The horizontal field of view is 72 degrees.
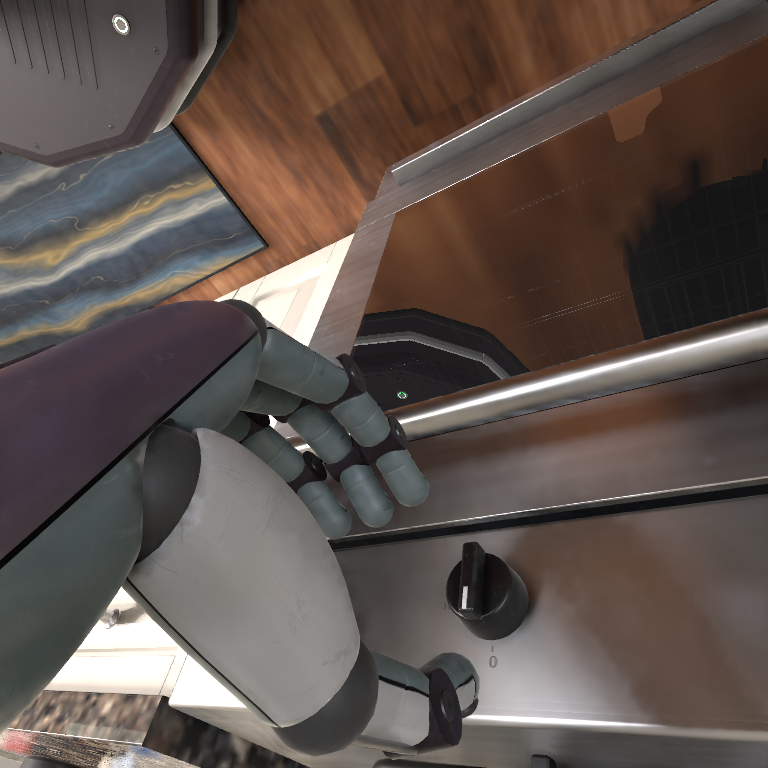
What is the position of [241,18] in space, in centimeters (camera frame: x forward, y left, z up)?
(83.9, 22.8, 58.5)

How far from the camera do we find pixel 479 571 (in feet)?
0.844

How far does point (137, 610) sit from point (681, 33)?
856 millimetres

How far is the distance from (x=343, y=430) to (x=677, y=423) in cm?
19.1

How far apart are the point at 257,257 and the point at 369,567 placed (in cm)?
96.3

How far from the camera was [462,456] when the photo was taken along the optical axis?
34.7cm

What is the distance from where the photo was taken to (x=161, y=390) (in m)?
0.085

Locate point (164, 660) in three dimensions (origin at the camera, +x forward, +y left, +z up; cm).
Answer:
(44.1, 18.5, -23.3)

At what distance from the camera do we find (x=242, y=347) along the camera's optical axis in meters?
0.111

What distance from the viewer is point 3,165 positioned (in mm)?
1102

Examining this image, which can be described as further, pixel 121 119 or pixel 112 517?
pixel 121 119

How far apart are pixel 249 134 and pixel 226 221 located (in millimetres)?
197

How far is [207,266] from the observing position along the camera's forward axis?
3.934 feet

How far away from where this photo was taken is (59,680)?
49.7 centimetres

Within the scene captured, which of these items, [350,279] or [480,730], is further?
[350,279]

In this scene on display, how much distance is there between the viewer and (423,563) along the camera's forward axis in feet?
1.028

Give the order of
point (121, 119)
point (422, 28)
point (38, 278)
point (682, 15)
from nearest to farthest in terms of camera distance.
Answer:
point (682, 15) < point (121, 119) < point (422, 28) < point (38, 278)

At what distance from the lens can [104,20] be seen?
0.641m

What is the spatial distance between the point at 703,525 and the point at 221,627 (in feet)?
0.794

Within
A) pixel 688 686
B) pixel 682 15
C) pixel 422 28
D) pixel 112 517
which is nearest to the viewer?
pixel 112 517

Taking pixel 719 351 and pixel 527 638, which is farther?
pixel 527 638

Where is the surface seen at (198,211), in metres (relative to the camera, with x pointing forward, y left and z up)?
(1.099, 0.389, 0.362)

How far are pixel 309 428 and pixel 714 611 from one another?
0.186 m
